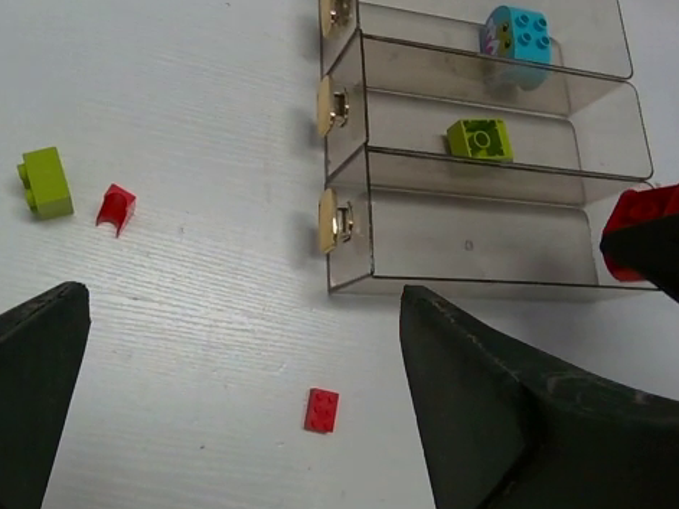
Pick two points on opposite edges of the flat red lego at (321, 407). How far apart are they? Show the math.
Physical span ≈ 2.6 cm
Opposite edges: (318, 433), (324, 390)
Span in the image = √((324 - 318)² + (433 - 390)²) = 43 px
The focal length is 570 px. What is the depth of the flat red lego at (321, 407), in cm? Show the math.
Depth = focal length × physical span / span in the image = 570 × 2.6 / 43 = 34.5 cm
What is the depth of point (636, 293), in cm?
43.5
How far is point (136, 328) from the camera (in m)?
0.34
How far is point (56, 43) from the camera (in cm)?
37.3
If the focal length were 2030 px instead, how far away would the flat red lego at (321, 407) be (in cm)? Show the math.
Depth = focal length × physical span / span in the image = 2030 × 2.6 / 43 = 122.7 cm
